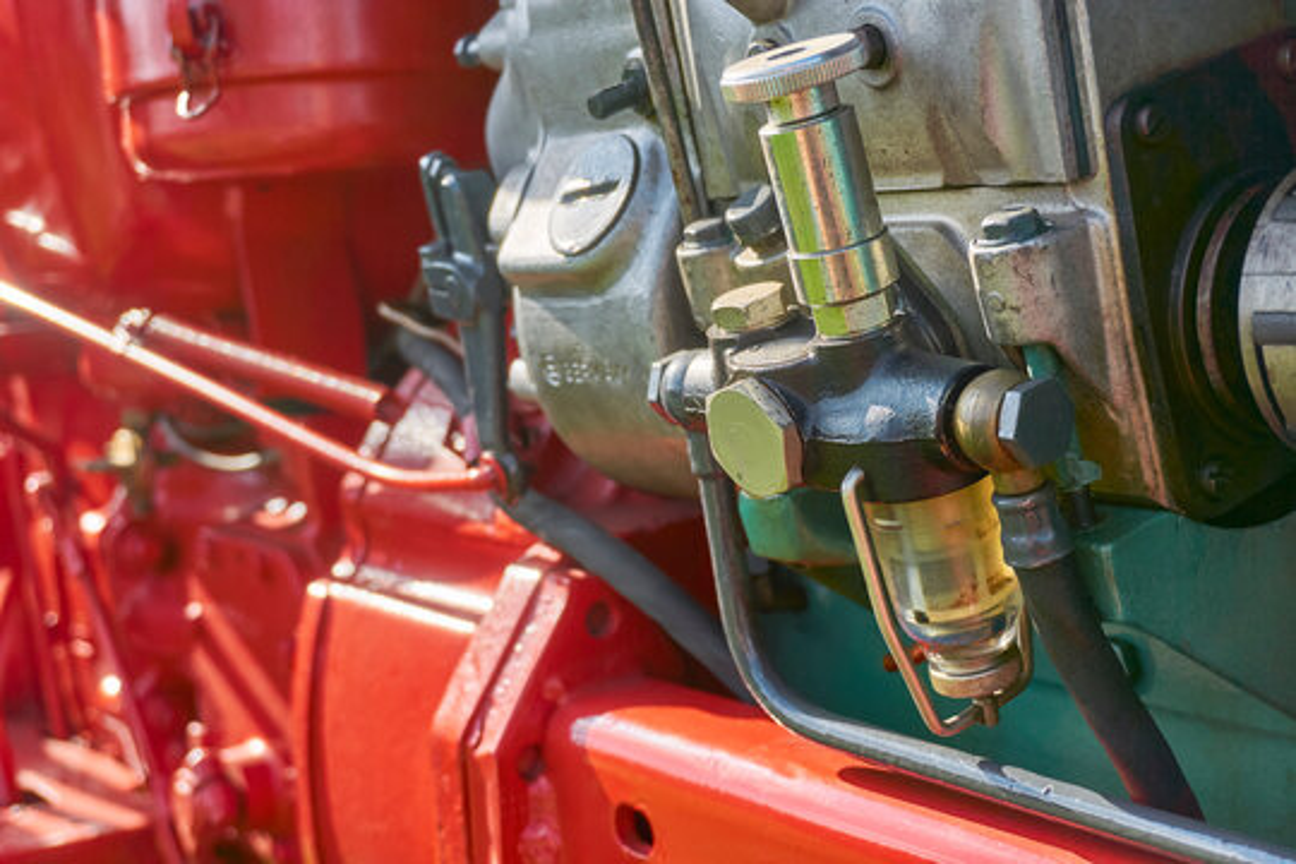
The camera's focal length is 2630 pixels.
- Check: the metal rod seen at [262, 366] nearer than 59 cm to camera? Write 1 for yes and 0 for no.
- 0
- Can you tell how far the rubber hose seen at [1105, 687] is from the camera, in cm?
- 56.4 cm
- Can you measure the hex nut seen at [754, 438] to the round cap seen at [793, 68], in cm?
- 8.4 cm
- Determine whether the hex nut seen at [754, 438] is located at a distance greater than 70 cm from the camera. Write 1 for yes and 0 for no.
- 0
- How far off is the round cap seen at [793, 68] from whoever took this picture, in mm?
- 530 mm
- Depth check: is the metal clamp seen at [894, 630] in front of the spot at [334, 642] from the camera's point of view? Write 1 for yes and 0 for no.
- 1
